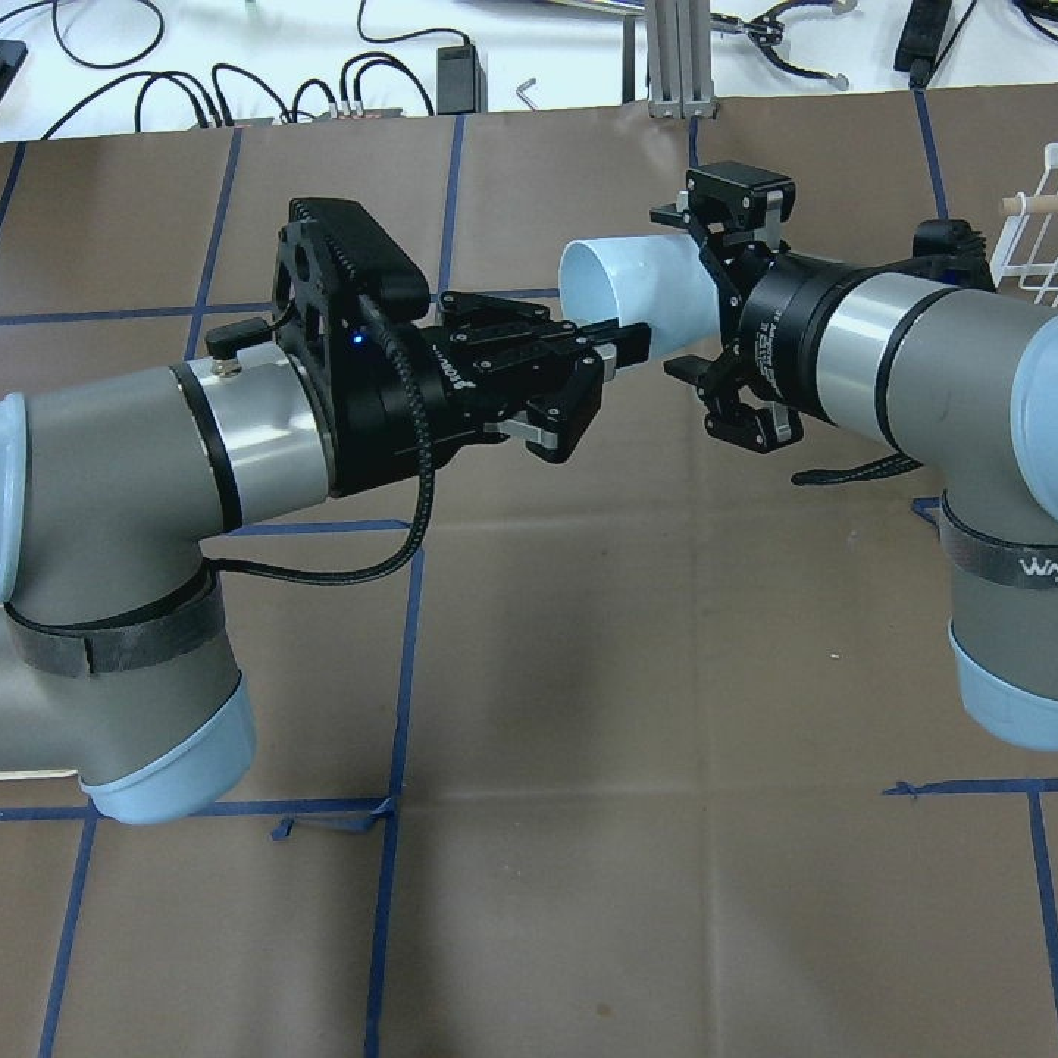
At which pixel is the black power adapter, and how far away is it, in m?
(460, 81), 1.205 m
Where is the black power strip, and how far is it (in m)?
(922, 30), 1.213 m
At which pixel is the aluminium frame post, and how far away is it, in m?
(678, 65), 1.006 m
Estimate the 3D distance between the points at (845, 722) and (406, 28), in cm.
101.8
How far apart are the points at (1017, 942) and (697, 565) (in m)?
0.37
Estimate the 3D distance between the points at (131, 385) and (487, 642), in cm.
46.1
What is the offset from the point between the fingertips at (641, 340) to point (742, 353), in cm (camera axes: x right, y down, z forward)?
5.2, 1.8, -6.0
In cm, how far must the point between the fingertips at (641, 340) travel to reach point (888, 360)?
18.1
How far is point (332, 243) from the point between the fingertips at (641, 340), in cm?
19.0
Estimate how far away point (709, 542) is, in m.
0.87
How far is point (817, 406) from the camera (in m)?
0.47
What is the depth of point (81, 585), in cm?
40.6
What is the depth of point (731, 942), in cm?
74.2
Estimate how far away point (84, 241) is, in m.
1.05
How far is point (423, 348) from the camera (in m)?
0.47
